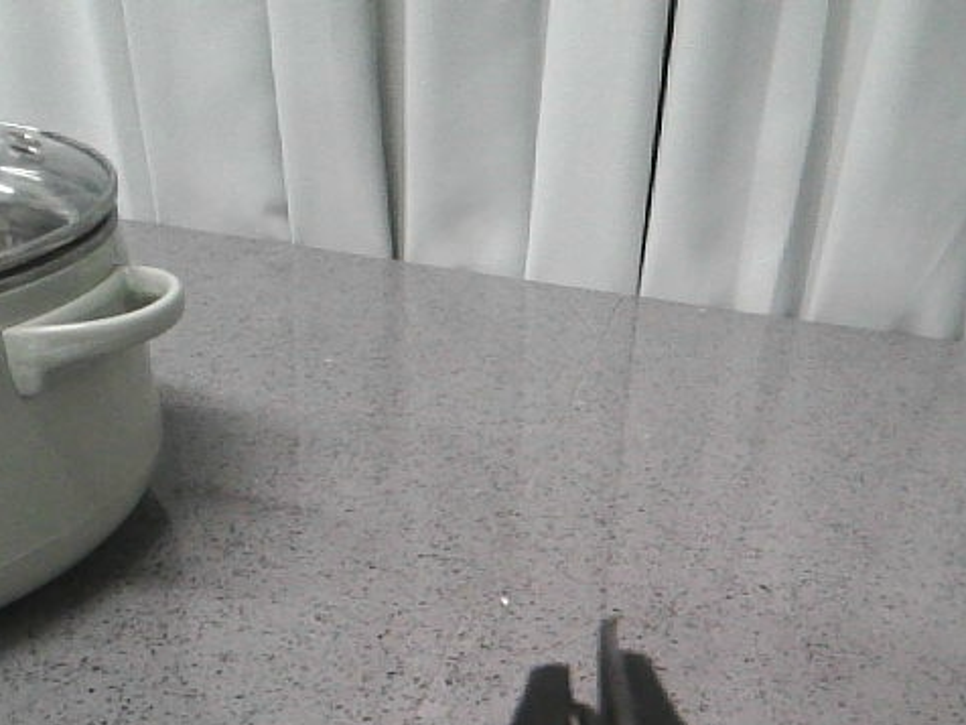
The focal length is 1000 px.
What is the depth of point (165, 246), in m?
0.784
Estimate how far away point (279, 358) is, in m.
0.624
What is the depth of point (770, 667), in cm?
40.5
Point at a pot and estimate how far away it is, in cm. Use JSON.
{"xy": [45, 411], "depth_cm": 35.7}
